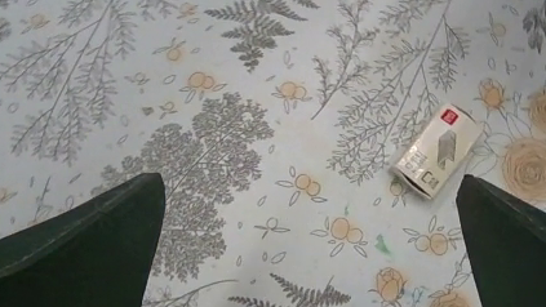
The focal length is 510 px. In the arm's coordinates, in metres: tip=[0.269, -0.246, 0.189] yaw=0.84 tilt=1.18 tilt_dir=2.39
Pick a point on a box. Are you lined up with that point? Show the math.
Box: pixel (436, 152)
Where the gripper would land if it went straight down: (302, 236)
Gap right in the picture ≈ 0.079 m
Gap up in the picture ≈ 0.048 m
Picture right, in the arm's axes = (cos(yaw), sin(yaw)) = (cos(0.84), sin(0.84)) = (0.667, 0.745)
Picture up, in the arm's axes = (-sin(yaw), cos(yaw)) = (-0.745, 0.667)
Move = gap right · picture right + gap up · picture up = 0.079 · (0.667, 0.745) + 0.048 · (-0.745, 0.667) = (0.017, 0.091) m
New position = tip + move = (0.269, -0.246) + (0.017, 0.091) = (0.286, -0.155) m
Distance to move = √(0.017² + 0.091²) = 0.093 m
Lined up (within 0.02 m)? 0.093 ≥ 0.02, so no
